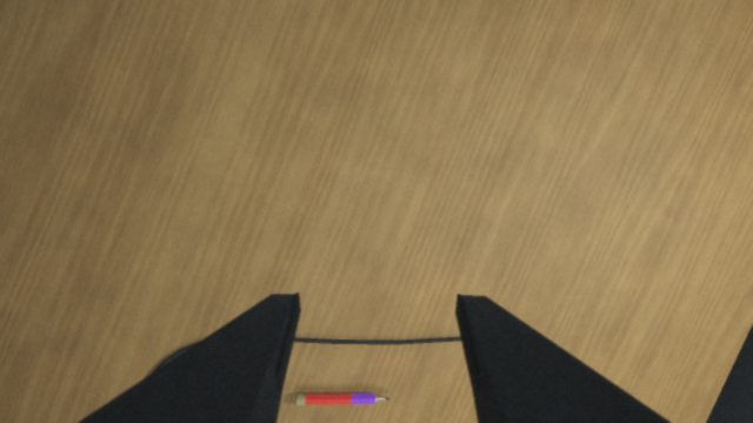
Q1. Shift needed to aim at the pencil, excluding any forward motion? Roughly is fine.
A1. left by 4 cm, down by 29 cm

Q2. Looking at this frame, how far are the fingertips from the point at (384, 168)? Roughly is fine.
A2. 31 cm

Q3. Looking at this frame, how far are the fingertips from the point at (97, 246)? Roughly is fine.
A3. 36 cm

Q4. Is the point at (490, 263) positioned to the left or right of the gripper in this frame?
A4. right

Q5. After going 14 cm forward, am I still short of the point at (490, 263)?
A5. yep

